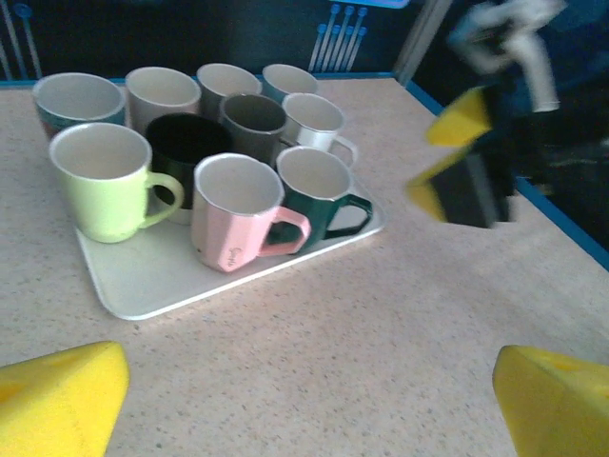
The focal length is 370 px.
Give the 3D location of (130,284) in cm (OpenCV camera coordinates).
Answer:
(-17.4, 5.6, 36.9)

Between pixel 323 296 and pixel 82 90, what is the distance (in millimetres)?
347

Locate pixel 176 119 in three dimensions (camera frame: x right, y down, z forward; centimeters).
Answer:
(-13.9, -11.8, 40.1)

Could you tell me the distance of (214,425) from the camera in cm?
31.3

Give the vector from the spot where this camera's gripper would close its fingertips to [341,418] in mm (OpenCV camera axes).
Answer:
(33, 144, 252)

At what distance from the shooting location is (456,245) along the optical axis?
1.830 feet

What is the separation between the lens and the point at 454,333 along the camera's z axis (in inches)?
17.64

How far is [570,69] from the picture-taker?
667 mm

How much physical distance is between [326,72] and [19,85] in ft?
1.89

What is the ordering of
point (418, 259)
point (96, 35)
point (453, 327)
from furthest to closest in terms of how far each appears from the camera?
point (96, 35) → point (418, 259) → point (453, 327)

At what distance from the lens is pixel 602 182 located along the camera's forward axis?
66.5 centimetres

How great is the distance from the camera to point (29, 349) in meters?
0.31

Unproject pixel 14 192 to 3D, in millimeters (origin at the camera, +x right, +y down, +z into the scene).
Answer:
(-318, -39, 402)

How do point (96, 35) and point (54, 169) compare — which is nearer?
point (54, 169)

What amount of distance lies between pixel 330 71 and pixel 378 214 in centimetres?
45.2

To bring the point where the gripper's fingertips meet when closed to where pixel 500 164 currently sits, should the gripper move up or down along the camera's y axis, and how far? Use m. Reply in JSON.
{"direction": "up", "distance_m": 0.075}

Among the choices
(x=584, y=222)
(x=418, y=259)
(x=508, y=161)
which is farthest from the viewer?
(x=584, y=222)

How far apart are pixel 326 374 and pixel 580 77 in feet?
2.27

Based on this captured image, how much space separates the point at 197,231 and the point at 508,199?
0.27 m

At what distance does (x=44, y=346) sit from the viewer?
314mm

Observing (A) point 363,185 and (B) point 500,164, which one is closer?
(B) point 500,164

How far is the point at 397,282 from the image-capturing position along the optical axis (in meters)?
0.48

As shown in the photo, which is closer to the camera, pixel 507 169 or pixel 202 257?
pixel 507 169

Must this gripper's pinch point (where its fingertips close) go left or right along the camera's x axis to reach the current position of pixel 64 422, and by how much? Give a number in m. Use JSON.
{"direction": "left", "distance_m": 0.048}

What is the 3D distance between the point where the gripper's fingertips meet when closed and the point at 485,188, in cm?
20.1

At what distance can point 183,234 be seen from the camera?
42.5cm

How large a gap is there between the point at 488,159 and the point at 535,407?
7.56 inches
